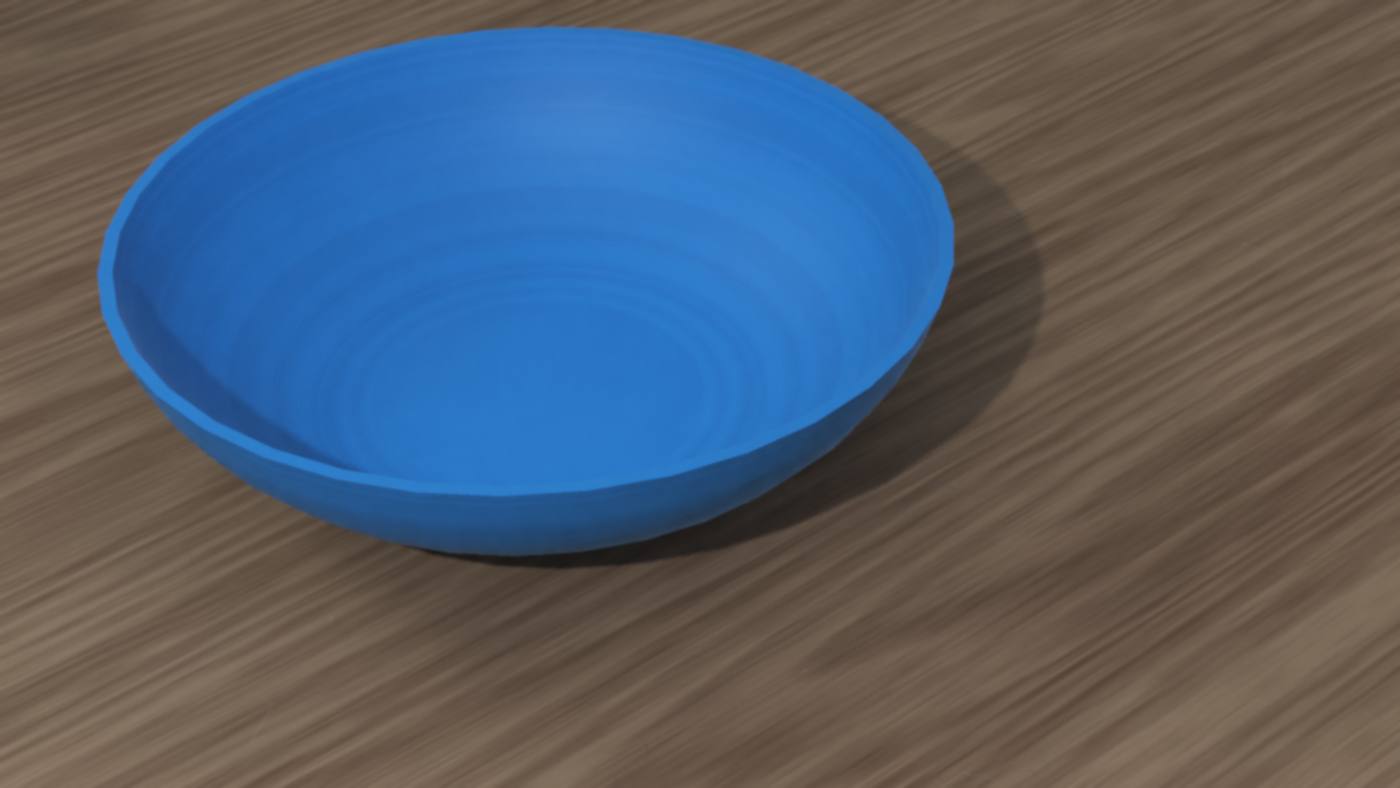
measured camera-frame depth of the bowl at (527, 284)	22.3 inches
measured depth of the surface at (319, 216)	22.1 inches
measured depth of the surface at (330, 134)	22.3 inches
